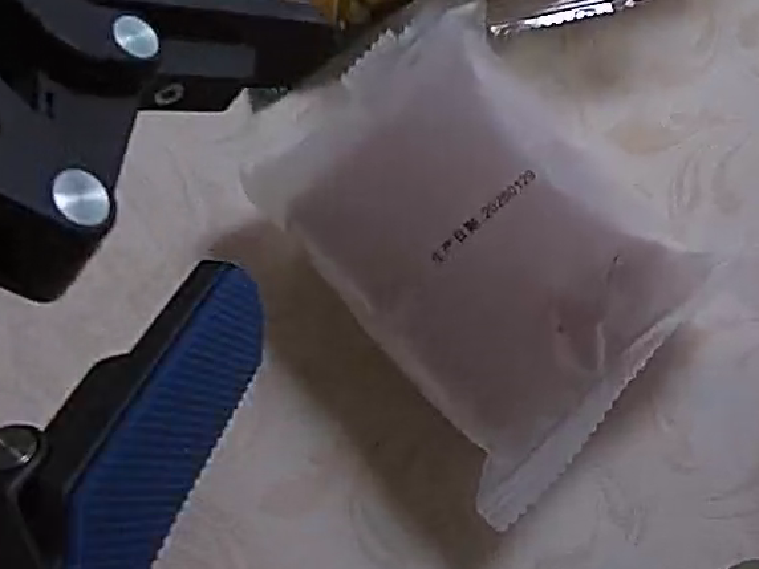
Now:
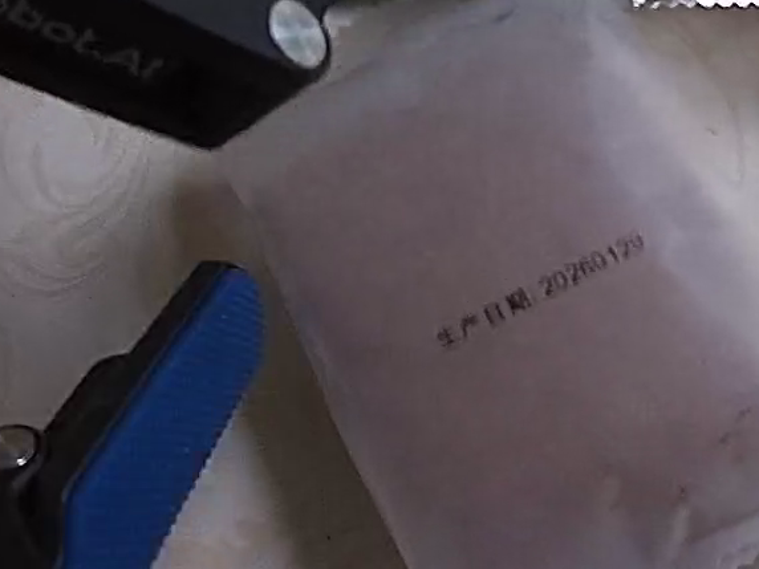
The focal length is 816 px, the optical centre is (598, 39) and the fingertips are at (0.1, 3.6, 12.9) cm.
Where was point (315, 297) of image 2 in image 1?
[343, 257]
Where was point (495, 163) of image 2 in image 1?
[437, 139]
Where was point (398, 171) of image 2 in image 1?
[379, 160]
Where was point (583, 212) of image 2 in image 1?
[495, 165]
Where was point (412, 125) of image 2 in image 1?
[381, 131]
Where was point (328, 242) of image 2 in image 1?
[343, 215]
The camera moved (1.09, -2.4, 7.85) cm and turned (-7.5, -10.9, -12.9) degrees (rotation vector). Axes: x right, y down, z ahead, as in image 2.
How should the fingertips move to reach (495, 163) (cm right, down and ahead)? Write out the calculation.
Match in image 1: (437, 139)
Lens distortion: small
Without the rotation = (437, 139) rotated by (7.5, 10.9, 12.9) degrees = (588, 11)
Parallax in y = 11 − 163 = -152 px
Pixels from centre = 11 − 39 = -28 px
Depth = (focal length × move down − pixels from centre × move ahead) / parallax = (816 × (-2.4) − (-28) × 7.85) / (-152) = (-1958.4 − (-219.8)) / (-152) = -1738.6 / (-152) = 11.4 cm
Right of the camera = (x − centre x) × depth / focal length = (495 − 598) × 11.4 / 816 = -1.4 cm
Down from the camera = (y − centre y) × depth / focal length = (163 − 39) × 11.4 / 816 = 1.7 cm
Offset = (right, down, depth) − fingertips = (-1.4, 1.7, 11.4) − (0.1, 3.6, 12.9) = (-1.5, -1.9, -1.5) cm
Is that point where the fingertips would close? no
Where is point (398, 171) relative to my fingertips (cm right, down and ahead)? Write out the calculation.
Match in image 1: (379, 160)
Lens distortion: small
Without the rotation = (379, 160) rotated by (7.5, 10.9, 12.9) degrees = (530, 18)
Parallax in y = 18 − 171 = -153 px
Pixels from centre = 18 − 39 = -21 px
Depth = (focal length × move down − pixels from centre × move ahead) / parallax = (816 × (-2.4) − (-21) × 7.85) / (-153) = (-1958.4 − (-164.85)) / (-153) = -1793.55 / (-153) = 11.7 cm
Right of the camera = (x − centre x) × depth / focal length = (398 − 598) × 11.7 / 816 = -2.9 cm
Down from the camera = (y − centre y) × depth / focal length = (171 − 39) × 11.7 / 816 = 1.9 cm
Offset = (right, down, depth) − fingertips = (-2.9, 1.9, 11.7) − (0.1, 3.6, 12.9) = (-3.0, -1.7, -1.2) cm
Is that point where the fingertips would close? no
